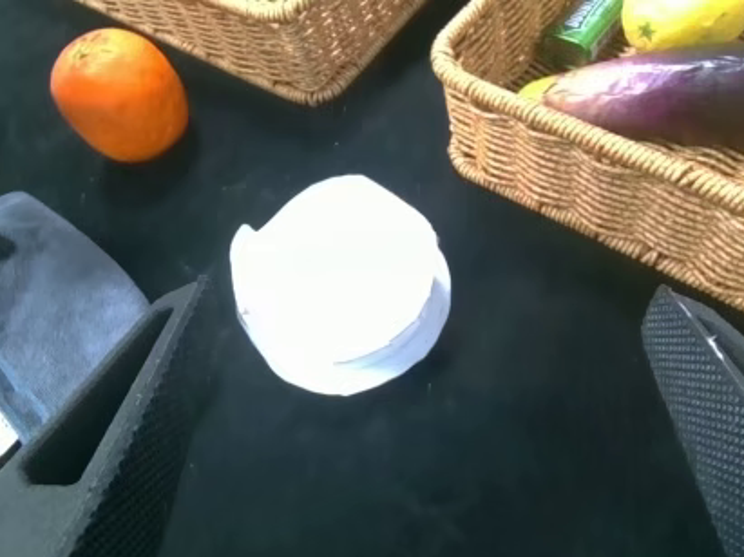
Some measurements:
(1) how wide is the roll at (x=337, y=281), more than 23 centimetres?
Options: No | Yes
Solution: No
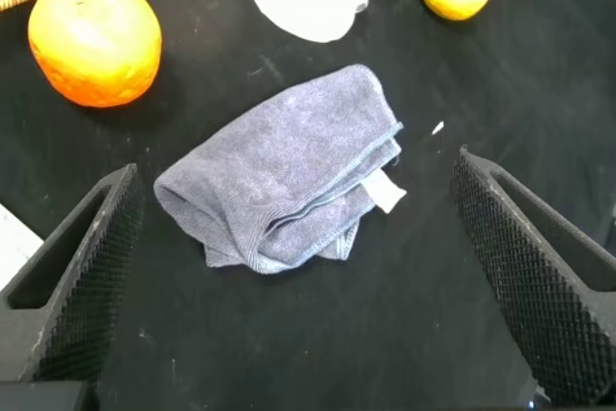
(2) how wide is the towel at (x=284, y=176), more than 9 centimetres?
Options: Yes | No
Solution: Yes
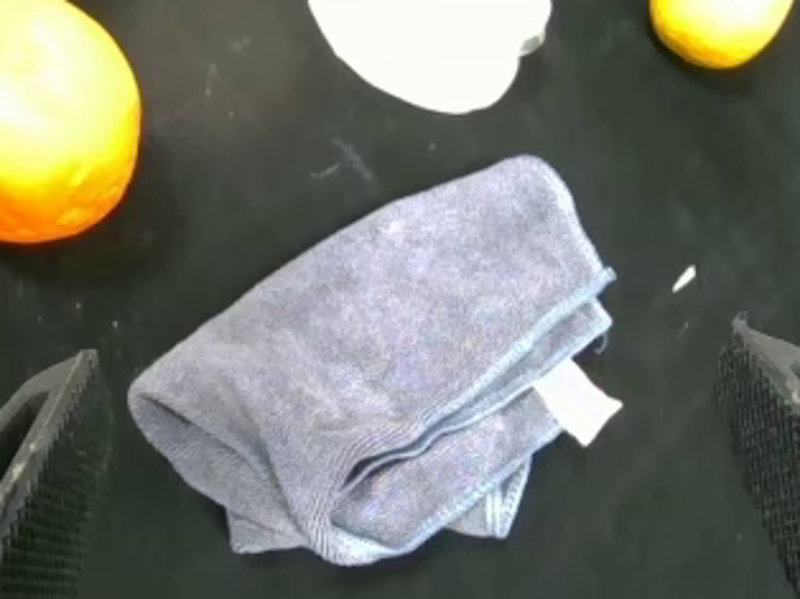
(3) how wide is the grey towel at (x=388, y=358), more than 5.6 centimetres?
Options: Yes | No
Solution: Yes
